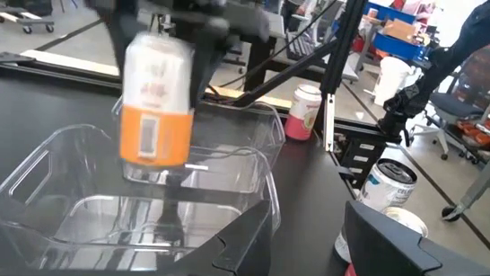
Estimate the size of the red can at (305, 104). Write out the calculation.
Real size ≈ 13.7 cm
Endpoints: (296, 138), (311, 86)
Apparent size = √((311 - 296)² + (138 - 86)²) = 54 px
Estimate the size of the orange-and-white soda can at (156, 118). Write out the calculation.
Real size ≈ 12.1 cm
Endpoints: (154, 165), (161, 36)
Apparent size = √((161 - 154)² + (165 - 36)²) = 129 px
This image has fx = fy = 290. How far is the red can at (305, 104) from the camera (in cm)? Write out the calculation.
Distance from the camera = focal length · real size / apparent size = 290 · 13.7 / 54 = 73.6 cm
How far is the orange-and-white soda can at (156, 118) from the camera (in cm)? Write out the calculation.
Distance from the camera = focal length · real size / apparent size = 290 · 12.1 / 129 = 27.2 cm
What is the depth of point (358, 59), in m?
4.718
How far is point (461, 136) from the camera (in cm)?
355.9
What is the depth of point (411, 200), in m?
2.335
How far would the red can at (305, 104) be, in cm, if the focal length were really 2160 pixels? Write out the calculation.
Distance from the camera = focal length · real size / apparent size = 2160 · 13.7 / 54 = 548.0 cm
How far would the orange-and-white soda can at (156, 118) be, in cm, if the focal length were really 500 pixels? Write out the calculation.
Distance from the camera = focal length · real size / apparent size = 500 · 12.1 / 129 = 46.9 cm
